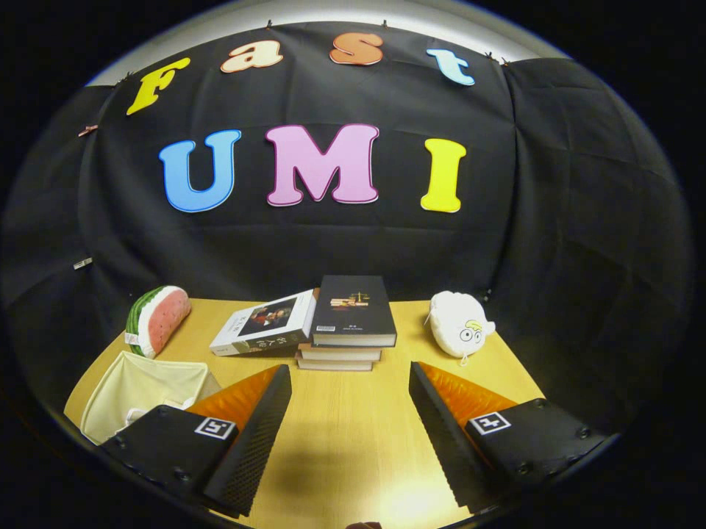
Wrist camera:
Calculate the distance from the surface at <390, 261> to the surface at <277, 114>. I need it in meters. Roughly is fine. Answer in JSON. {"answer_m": 0.69}
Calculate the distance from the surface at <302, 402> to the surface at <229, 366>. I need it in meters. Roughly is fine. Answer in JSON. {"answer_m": 0.21}
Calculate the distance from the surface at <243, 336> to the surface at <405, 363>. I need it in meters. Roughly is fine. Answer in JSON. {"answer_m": 0.37}
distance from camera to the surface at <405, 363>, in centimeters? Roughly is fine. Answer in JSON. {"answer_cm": 49}
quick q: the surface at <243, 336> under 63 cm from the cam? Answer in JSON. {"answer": true}
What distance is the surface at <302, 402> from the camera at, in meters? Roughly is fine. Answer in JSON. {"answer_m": 0.39}
